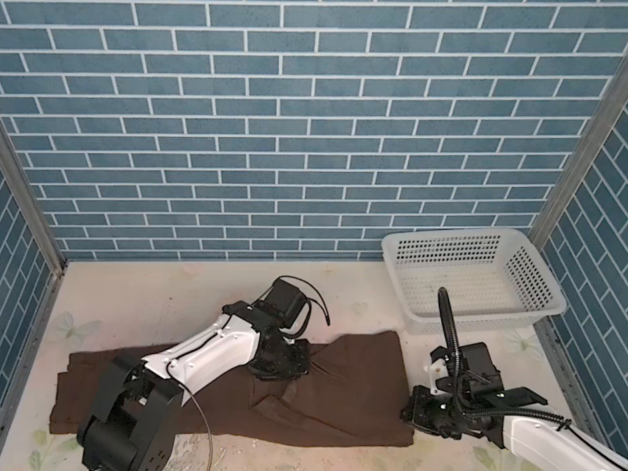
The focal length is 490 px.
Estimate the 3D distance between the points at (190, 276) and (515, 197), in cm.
78.6
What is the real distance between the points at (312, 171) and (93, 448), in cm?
74.7
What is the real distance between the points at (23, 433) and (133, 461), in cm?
54.1
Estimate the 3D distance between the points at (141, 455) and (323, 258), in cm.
84.1
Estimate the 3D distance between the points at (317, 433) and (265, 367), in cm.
19.1
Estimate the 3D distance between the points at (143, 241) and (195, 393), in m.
0.714
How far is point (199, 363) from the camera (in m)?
0.595
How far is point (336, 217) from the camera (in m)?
1.173
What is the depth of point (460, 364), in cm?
72.2
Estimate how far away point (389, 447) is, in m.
0.922
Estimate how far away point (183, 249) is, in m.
1.246
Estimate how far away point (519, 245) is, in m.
1.157
